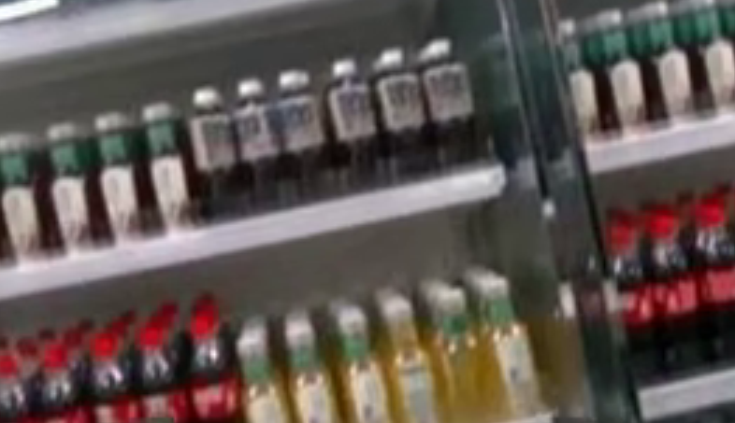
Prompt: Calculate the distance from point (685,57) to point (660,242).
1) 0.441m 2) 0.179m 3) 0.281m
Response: 3

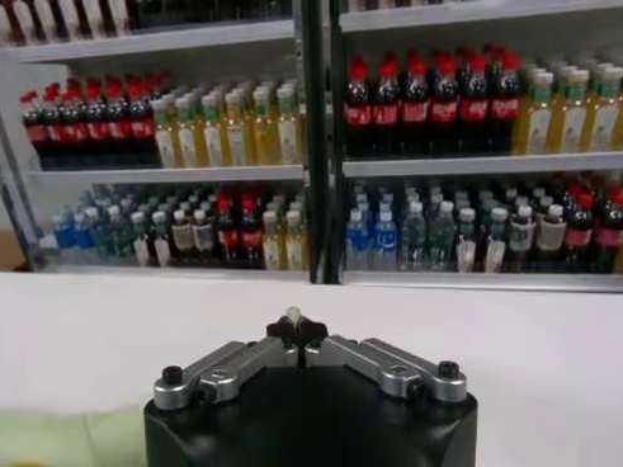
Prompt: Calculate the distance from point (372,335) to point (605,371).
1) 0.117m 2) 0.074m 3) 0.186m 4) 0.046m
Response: 3

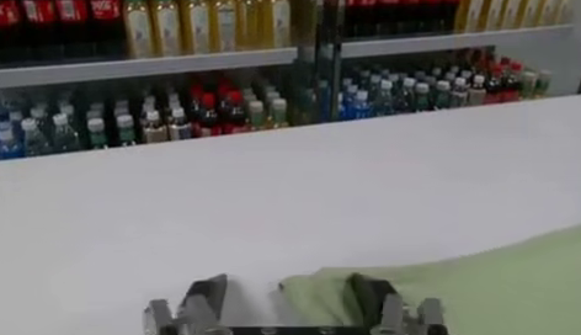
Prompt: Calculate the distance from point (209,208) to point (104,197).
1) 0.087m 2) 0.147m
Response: 1

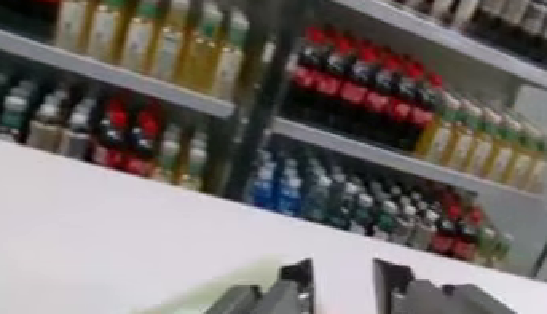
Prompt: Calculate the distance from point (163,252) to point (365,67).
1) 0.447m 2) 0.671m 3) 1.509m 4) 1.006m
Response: 4

